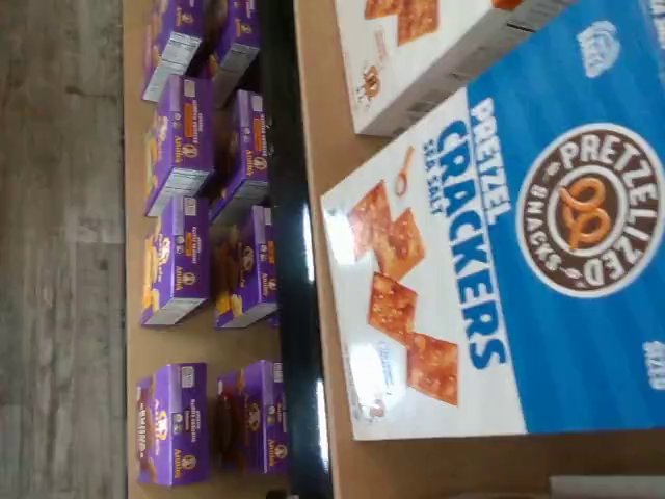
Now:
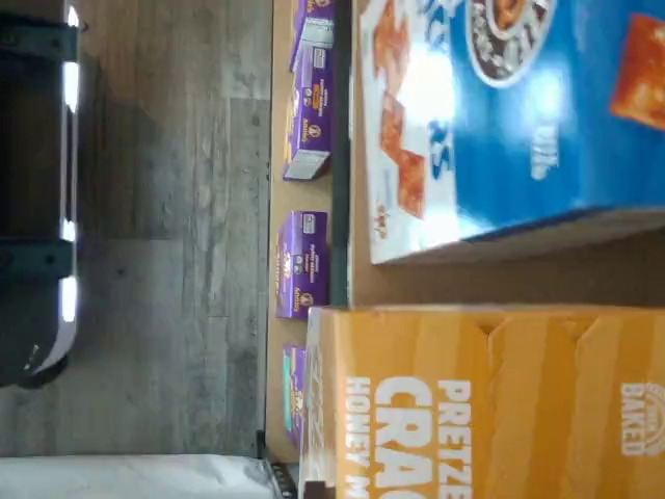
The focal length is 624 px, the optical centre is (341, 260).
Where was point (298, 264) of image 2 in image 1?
[178, 423]
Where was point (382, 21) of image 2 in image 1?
[366, 207]
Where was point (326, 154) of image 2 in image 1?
[201, 300]
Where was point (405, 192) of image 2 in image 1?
[421, 374]
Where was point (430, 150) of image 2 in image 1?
[467, 339]
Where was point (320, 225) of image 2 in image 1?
[200, 376]
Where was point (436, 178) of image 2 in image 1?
[481, 367]
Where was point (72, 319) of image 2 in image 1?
out of view
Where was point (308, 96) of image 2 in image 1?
[180, 243]
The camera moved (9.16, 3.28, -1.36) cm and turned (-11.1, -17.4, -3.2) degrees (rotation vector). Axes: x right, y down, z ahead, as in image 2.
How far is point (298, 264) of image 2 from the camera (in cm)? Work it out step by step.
Match in image 1: (178, 423)
Lens distortion: small
Corrected for the turn = (178, 423) rotated by (11.1, 17.4, 3.2) degrees = (368, 291)
Parallax in x = 368 - 298 = 70 px
Pixels from centre = 368 - 341 = 27 px
Depth = (focal length · move right - pixels from centre · move ahead) / parallax = (624 · 9.16 - 27 · (-1.36)) / 70 = (5715.84 - (-36.72)) / 70 = 5752.56 / 70 = 82.2 cm
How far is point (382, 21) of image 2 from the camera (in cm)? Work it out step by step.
Match in image 1: (366, 207)
Lens distortion: small
Corrected for the turn = (366, 207) rotated by (11.1, 17.4, 3.2) degrees = (577, 81)
Parallax in x = 577 - 382 = 195 px
Pixels from centre = 577 - 341 = 236 px
Depth = (focal length · move right - pixels from centre · move ahead) / parallax = (624 · 9.16 - 236 · (-1.36)) / 195 = (5715.84 - (-320.96)) / 195 = 6036.8 / 195 = 31.0 cm
